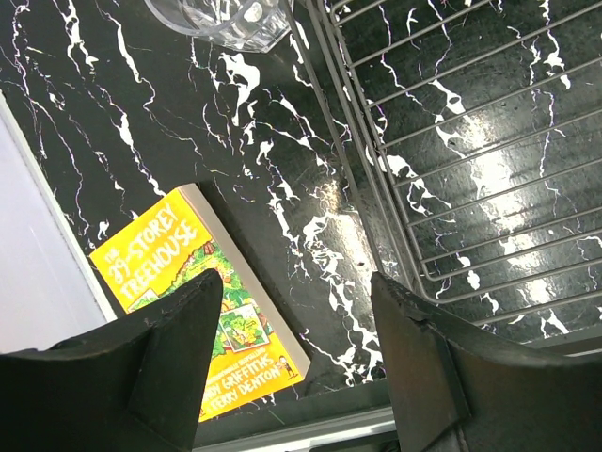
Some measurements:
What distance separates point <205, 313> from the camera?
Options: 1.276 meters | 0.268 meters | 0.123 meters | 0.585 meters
0.123 meters
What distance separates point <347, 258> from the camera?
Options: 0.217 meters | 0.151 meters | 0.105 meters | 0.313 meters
0.313 meters
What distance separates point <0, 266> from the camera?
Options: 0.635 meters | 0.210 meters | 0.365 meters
0.365 meters
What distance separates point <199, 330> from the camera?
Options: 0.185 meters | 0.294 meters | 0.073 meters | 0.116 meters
0.116 meters
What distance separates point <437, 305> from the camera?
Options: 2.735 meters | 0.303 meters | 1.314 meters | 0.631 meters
0.303 meters
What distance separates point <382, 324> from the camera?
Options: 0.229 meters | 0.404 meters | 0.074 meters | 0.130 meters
0.130 meters
